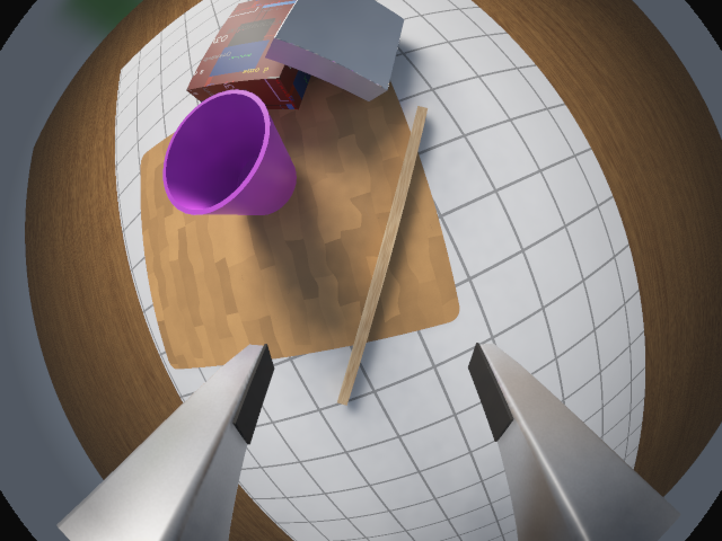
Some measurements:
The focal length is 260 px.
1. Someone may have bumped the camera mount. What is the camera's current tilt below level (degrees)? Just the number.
84
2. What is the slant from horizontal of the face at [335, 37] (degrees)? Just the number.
39
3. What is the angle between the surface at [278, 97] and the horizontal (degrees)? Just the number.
90
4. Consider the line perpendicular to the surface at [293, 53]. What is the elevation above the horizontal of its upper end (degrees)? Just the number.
0
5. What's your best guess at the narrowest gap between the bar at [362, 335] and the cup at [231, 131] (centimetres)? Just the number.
8
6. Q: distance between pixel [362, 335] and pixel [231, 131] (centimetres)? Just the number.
18
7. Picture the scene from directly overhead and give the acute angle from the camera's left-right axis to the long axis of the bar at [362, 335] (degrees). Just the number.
75
